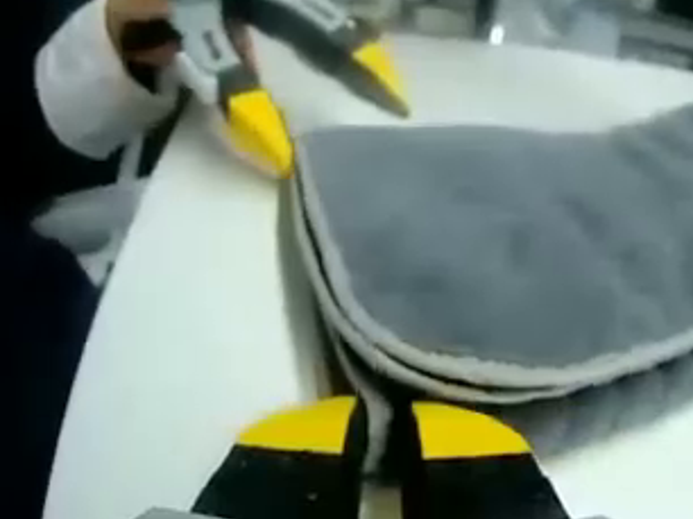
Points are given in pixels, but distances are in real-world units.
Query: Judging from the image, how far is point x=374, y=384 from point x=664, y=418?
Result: It's about 101 mm.
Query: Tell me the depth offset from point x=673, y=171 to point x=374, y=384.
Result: -92 mm.
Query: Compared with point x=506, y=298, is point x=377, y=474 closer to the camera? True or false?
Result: True.
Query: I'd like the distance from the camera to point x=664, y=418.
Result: Roughly 130 mm.
